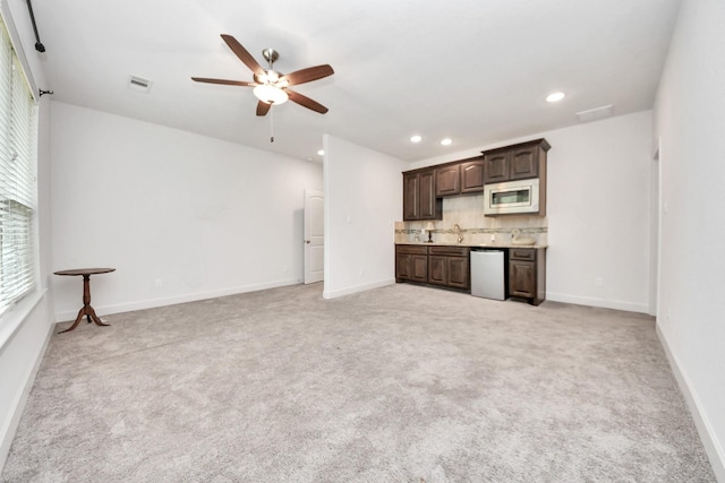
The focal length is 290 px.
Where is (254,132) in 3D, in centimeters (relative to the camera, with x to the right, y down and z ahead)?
(-169, -170, 452)

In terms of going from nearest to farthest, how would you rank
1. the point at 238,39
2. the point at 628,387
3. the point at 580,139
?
1. the point at 628,387
2. the point at 238,39
3. the point at 580,139

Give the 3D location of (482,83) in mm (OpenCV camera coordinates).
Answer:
(1265, -1679, 3059)

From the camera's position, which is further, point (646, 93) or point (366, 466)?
point (646, 93)

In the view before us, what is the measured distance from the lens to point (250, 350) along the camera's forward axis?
262 centimetres

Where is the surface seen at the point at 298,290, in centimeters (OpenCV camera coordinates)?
(-118, 90, 534)

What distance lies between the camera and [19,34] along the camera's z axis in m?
2.04

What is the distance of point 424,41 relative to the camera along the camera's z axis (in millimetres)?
2389

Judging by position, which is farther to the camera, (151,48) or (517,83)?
(517,83)

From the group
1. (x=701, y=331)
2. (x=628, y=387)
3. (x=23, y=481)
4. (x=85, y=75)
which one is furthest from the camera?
(x=85, y=75)

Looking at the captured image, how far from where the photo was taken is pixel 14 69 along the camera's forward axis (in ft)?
6.82

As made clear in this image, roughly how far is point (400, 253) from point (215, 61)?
4366mm

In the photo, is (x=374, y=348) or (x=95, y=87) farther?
(x=95, y=87)

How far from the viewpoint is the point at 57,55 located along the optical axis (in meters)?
2.58

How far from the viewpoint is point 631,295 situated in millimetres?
3838

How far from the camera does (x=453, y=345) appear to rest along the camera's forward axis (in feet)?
8.83

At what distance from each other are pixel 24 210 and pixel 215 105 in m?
2.09

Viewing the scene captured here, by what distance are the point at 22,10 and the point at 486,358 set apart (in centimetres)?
429

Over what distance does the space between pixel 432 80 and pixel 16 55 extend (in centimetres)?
333

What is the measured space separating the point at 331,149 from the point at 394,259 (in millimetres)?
2604

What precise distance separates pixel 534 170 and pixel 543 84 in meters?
1.49

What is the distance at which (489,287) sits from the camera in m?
4.54

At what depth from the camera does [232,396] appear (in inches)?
73.9
